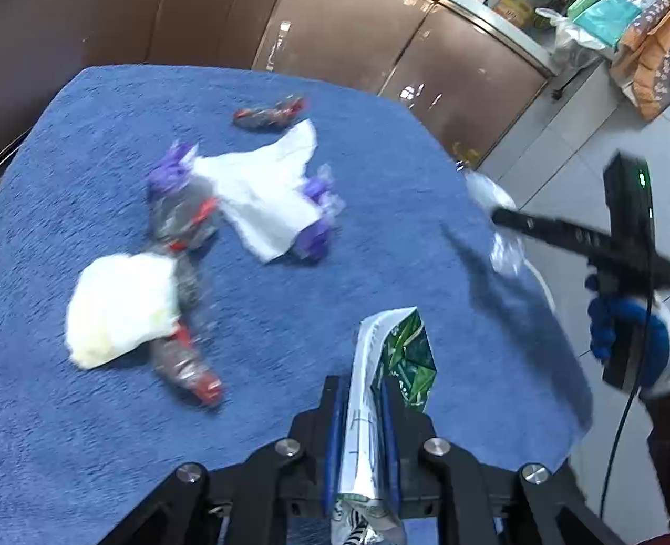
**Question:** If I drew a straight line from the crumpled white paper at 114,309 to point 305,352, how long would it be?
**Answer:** 118 mm

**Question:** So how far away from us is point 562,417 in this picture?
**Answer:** 244 mm

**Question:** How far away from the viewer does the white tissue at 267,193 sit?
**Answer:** 235 mm

